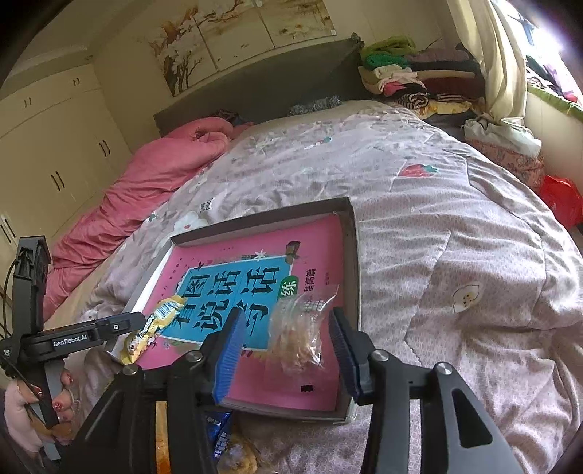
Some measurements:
### Depth to pixel (173, 119), please. Use cm. Spell it out.
one hundred eighty-one centimetres

### Pixel (430, 111) is how far from pixel (274, 447) (cm)? Spell it out.
one hundred sixty-three centimetres

### I'd like the distance from the camera to pixel (278, 138). Use cm. Spell it out.
seventy-six centimetres

### What is the depth value of pixel (465, 321) (cm)? Spell it out.
fourteen centimetres

### Straight-line distance, pixel (173, 119) to pixel (278, 138) (cm)? Spell it out.
one hundred eighty-five centimetres

